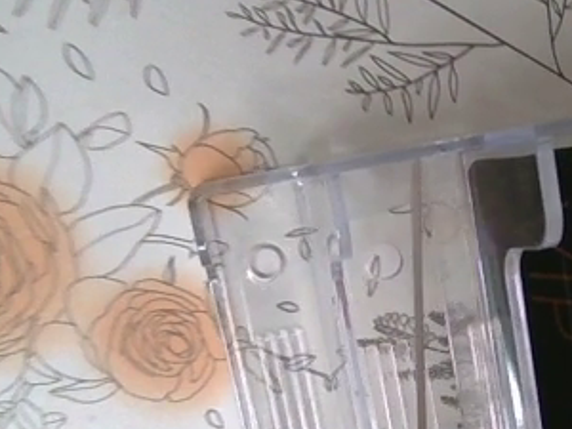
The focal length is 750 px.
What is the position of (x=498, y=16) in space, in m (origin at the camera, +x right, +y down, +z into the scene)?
(0.044, -0.041, 0.152)

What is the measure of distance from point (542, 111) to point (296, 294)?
0.212 feet

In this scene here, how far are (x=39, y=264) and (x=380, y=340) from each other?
2.87 inches

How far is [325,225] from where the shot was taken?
158mm

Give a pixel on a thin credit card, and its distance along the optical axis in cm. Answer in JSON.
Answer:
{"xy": [424, 363], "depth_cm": 15.8}

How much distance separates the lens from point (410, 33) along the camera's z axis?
0.154 m

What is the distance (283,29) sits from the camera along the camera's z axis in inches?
6.14

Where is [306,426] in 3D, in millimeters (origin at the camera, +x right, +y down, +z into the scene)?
(4, 46, 162)

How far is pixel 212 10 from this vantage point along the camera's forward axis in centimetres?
15.7

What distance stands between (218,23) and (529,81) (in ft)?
0.211

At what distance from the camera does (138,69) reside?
0.159m

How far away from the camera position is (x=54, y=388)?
0.166 meters

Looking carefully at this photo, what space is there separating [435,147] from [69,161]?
0.075 meters

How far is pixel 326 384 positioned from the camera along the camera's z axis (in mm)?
161

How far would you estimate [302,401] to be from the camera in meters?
0.162
